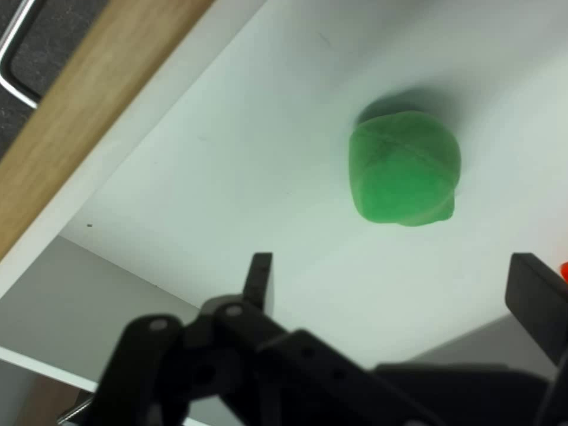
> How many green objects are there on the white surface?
There is one green object on the white surface.
> Tell me the distance between the camera and pixel (421, 72). In cm, please. Roughly is fine. Leave out the unit.
24
> Estimate the distance from the camera to the spot at (404, 169). In cm, please. Roughly is fine. Leave out the unit.
22
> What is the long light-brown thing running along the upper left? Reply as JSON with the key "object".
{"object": "wooden edge"}
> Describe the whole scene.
A wrist or gripper camera looks down into a white drawer or box with a rounded, lumpy green object resting on its floor. Black gripper parts fill the bottom of the view, and a wooden edge with a metal handle nearby is at the upper left. A bit of something red shows at the right edge.
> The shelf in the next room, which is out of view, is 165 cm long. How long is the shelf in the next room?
165 cm
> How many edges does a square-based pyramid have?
Eight edges
